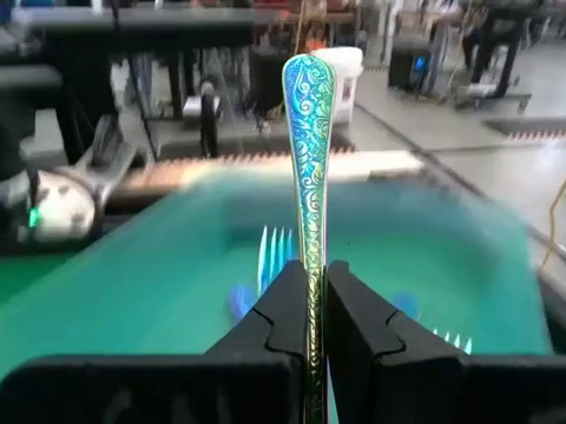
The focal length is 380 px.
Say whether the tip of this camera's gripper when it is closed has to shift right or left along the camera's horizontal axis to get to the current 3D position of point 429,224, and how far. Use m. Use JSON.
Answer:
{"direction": "right", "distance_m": 0.082}

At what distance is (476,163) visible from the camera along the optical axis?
102.54 inches

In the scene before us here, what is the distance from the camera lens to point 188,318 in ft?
0.74

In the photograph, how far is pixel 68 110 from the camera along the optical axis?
0.66 m

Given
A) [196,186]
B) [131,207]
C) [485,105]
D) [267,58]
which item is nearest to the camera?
[196,186]

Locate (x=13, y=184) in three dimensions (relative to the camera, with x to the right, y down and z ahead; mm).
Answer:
(-197, -20, 275)

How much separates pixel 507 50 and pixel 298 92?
14.211 feet

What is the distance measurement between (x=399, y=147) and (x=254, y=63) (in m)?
1.39

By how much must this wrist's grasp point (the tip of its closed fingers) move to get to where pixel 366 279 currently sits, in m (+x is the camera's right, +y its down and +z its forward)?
(0.047, 0.026, 0.147)

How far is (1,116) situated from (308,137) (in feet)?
0.80

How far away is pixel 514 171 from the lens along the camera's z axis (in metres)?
2.49

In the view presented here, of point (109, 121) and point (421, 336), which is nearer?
point (421, 336)

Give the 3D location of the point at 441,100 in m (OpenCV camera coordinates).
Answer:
(1.628, -1.145, 3.974)

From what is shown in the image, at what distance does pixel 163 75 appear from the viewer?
11.240 feet

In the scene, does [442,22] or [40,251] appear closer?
[40,251]

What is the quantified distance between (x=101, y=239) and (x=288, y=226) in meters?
0.14

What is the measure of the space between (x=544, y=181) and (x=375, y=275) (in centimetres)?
260.1

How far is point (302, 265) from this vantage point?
0.10 meters

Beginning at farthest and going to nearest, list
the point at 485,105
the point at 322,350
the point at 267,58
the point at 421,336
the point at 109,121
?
1. the point at 485,105
2. the point at 267,58
3. the point at 109,121
4. the point at 322,350
5. the point at 421,336

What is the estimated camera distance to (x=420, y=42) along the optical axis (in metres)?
3.99

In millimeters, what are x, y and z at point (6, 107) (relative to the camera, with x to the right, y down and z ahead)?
(-189, -71, 257)

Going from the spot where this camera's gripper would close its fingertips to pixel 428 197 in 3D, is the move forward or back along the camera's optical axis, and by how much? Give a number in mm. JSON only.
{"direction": "forward", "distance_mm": 119}

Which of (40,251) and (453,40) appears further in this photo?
(453,40)

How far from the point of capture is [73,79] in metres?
0.65

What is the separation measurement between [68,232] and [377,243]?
0.734ft

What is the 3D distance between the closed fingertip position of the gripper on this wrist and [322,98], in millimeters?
55

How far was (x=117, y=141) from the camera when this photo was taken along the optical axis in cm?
42.0
